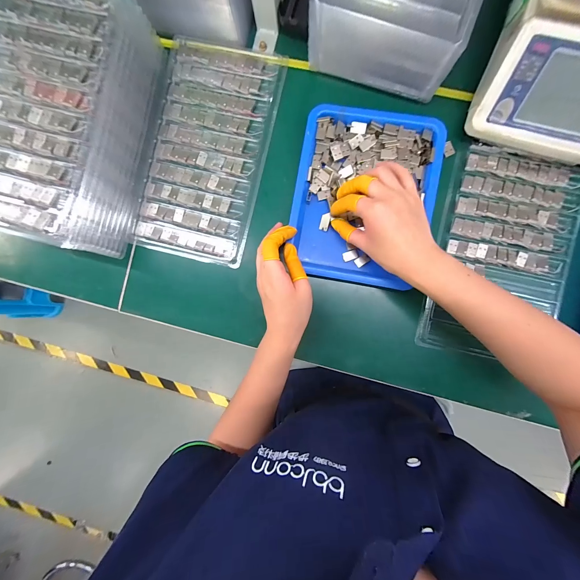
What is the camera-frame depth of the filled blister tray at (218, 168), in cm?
35.4
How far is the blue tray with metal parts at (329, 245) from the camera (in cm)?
33.1
